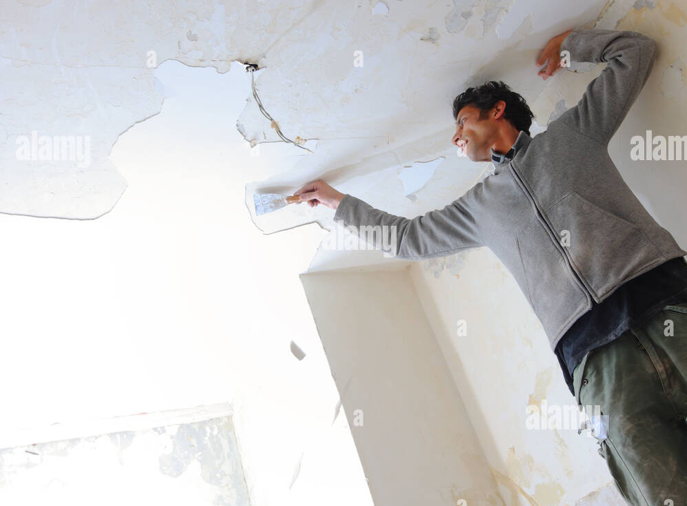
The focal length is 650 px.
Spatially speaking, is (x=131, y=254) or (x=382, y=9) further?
(x=131, y=254)

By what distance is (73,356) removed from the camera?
264 cm

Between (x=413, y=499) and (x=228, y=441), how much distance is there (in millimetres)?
1271

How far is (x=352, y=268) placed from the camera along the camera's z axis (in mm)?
2823

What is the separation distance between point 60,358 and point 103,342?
17 cm

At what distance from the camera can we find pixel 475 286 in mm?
2670

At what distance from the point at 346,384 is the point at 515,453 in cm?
71

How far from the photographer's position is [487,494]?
8.43 feet

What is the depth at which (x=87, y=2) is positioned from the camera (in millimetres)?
1423

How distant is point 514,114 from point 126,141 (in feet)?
3.64

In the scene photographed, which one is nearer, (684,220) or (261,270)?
(684,220)

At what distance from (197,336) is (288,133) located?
1222 millimetres

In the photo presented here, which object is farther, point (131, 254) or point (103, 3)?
point (131, 254)

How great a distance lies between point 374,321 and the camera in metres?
2.80

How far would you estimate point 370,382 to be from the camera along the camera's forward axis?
265 cm

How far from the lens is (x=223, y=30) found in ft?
5.17

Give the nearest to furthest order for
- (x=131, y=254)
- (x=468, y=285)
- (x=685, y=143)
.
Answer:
1. (x=685, y=143)
2. (x=131, y=254)
3. (x=468, y=285)

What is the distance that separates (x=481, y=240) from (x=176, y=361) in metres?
1.65

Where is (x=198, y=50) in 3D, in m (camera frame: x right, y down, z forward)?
(-0.35, -0.49, 1.60)

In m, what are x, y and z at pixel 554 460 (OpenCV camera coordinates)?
(0.77, 0.75, 2.34)

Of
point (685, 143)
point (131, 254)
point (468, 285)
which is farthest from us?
point (468, 285)

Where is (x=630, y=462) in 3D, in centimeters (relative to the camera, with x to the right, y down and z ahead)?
(63, 46, 140)

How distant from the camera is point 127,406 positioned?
3.05 m
